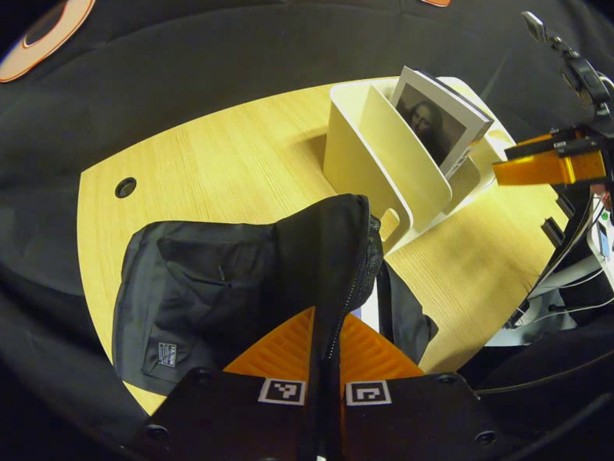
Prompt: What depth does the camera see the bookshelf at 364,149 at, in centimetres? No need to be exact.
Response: 30 centimetres

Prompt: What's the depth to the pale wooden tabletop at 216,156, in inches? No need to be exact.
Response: 18 inches

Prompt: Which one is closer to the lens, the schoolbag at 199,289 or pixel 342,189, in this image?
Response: the schoolbag at 199,289

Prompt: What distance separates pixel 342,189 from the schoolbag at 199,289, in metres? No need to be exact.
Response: 0.29 metres

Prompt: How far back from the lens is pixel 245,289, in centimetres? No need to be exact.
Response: 32 centimetres

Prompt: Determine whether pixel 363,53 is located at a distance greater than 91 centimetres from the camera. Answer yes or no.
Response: no

